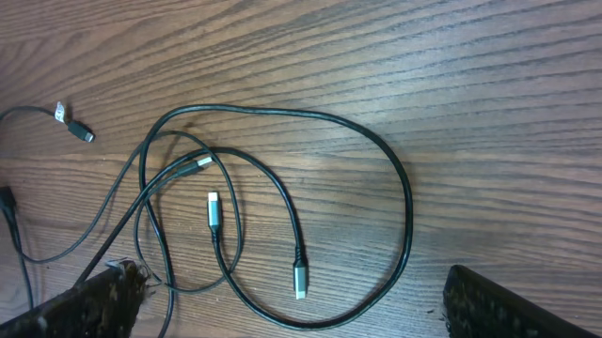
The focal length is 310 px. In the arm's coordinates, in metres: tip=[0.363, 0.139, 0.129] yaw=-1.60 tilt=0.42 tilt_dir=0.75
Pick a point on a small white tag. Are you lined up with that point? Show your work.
Small white tag: at (59, 113)
Spot straight below the gripper: (354, 192)
Error right in the image ≈ -0.289 m
Error up in the image ≈ 0.060 m
Image right, in the arm's axes = (cos(yaw), sin(yaw)) = (cos(-1.60), sin(-1.60)) = (-0.029, -1.000)
Image up, in the arm's axes = (-sin(yaw), cos(yaw)) = (1.000, -0.029)
Move = error right · image right + error up · image up = -0.289 · (-0.029, -1.000) + 0.060 · (1.000, -0.029) = (0.068, 0.287) m
Goal = tip + move = (0.363, 0.139) + (0.068, 0.287) = (0.431, 0.426) m
Distance to move = √(0.068² + 0.287²) = 0.295 m
Lined up (within 0.02 m)? 0.295 ≥ 0.02, so no
